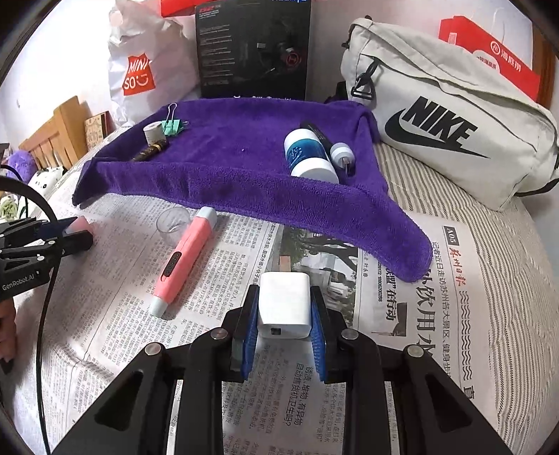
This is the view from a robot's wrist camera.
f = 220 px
### Depth of the white plastic charger block at <284, 305> from the viewer? [cm] Use a full sentence.
The z-distance from the camera to the white plastic charger block at <284, 305> is 9.9 cm.

### Depth of point <396, 323> from the viewer? [cm] Use a full sentence.
The z-distance from the camera to point <396, 323> is 11.0 cm.

### Depth of point <400, 256> from the viewer? [cm] Use a full sentence.
The z-distance from the camera to point <400, 256> is 12.7 cm.

### Depth of point <432, 290> from the viewer? [cm] Use a full sentence.
The z-distance from the camera to point <432, 290> is 12.0 cm.

### Depth of point <300, 242> from the viewer? [cm] Use a full sentence.
The z-distance from the camera to point <300, 242> is 15.3 cm.

### Depth of point <149, 198> from the viewer? [cm] Use a full sentence.
The z-distance from the camera to point <149, 198> is 19.1 cm.

### For the log: distance between point <432, 290> and point <396, 323>? [cm] Use a full sentence.
Measured point to point, point <432, 290> and point <396, 323> are 4.0 cm apart.

